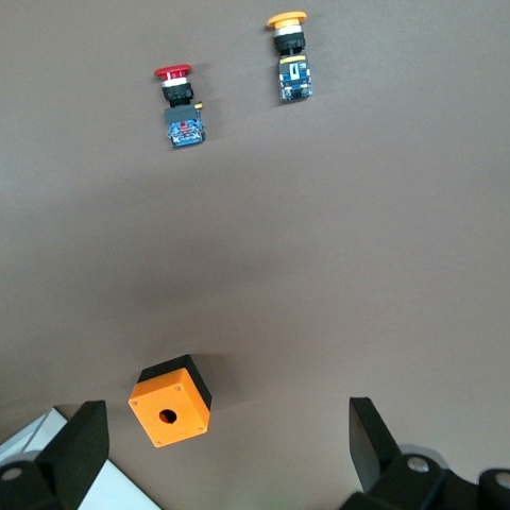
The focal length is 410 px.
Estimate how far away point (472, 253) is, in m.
0.49
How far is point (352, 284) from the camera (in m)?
0.50
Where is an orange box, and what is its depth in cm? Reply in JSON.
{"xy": [171, 398], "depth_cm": 48.7}
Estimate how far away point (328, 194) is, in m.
0.47
